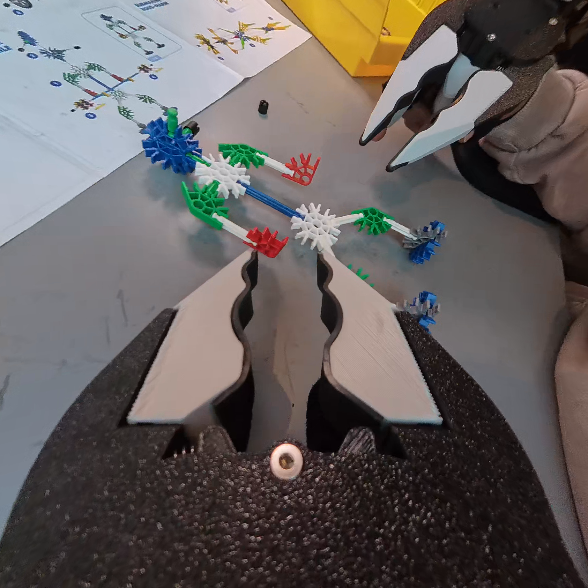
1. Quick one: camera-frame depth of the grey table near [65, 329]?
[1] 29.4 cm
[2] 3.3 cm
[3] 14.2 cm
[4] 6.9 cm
[3]
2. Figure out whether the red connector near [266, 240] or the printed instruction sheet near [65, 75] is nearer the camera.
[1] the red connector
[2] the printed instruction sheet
[1]
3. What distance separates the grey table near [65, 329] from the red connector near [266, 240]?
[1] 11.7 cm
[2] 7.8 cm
[1]
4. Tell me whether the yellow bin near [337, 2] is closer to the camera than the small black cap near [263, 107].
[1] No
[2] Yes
[1]
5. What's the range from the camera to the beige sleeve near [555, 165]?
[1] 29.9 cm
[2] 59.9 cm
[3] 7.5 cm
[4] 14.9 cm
[1]
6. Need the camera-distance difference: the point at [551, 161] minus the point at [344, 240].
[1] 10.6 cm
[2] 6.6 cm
[2]
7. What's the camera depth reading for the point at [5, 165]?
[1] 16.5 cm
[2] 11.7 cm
[1]
